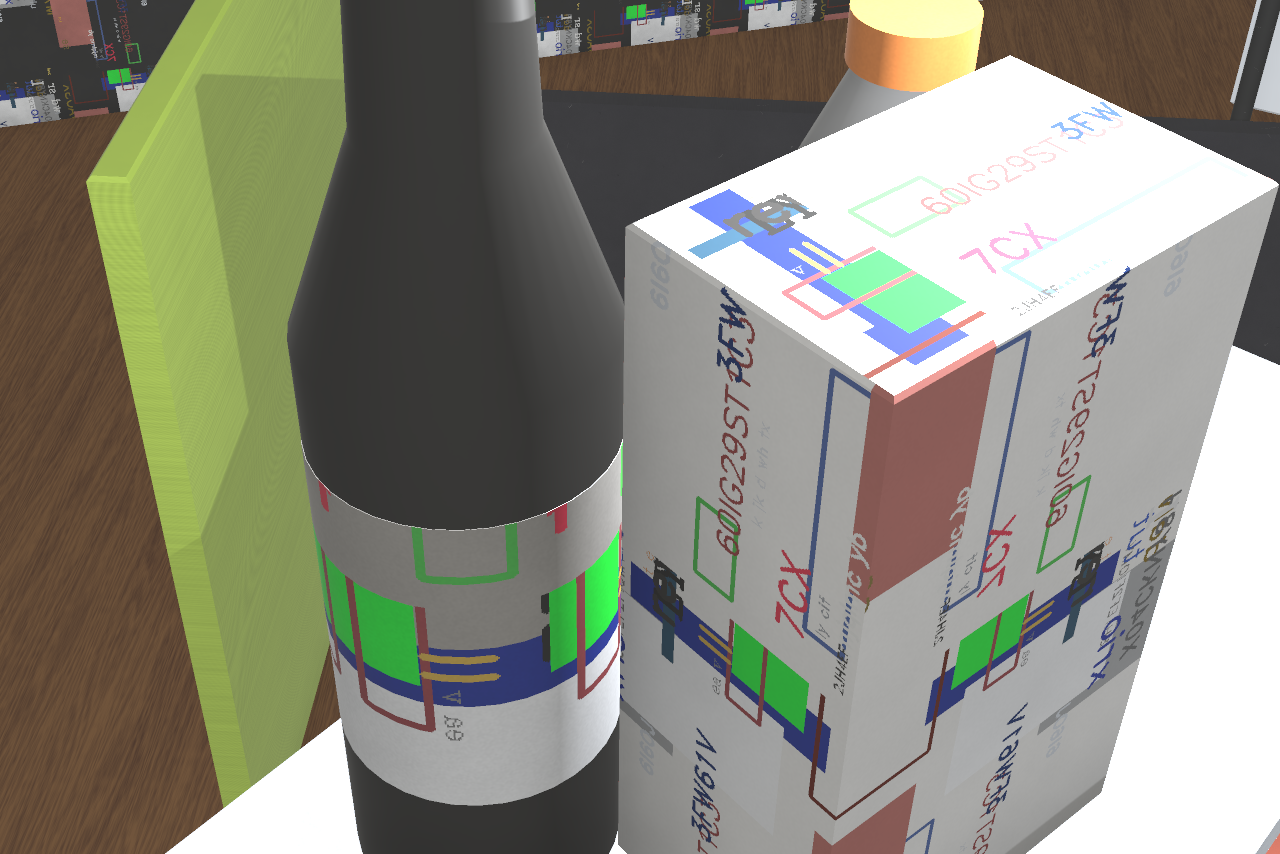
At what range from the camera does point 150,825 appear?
214.8 centimetres

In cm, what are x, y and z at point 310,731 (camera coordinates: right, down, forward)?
(-43.7, 40.3, 227.0)

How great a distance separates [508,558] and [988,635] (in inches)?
3.44

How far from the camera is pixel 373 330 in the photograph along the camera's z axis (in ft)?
0.912

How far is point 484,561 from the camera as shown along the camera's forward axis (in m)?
0.301

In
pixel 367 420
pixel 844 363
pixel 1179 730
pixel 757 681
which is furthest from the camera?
pixel 1179 730

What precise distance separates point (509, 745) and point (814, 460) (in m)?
0.103

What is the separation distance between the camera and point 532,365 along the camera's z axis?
0.924 ft

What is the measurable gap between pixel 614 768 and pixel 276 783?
8.4cm

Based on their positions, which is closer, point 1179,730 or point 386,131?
point 386,131

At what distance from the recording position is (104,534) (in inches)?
100.66

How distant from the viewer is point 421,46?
0.254 meters

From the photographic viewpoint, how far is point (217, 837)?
1.262 ft

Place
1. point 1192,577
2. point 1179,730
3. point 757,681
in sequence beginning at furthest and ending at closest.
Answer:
point 1192,577 > point 1179,730 > point 757,681

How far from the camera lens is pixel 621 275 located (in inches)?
58.26

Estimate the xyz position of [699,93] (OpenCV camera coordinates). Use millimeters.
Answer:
(126, -708, 3638)

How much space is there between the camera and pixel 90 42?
3.429 meters

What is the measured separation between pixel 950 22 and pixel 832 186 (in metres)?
0.109

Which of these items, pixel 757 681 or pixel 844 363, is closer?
pixel 844 363

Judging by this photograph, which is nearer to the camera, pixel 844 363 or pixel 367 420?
pixel 844 363

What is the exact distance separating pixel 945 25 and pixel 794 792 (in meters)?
0.174

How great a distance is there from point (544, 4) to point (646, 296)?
138.30 inches

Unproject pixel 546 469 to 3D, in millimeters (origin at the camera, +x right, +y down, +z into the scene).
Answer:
(-16, 7, 293)
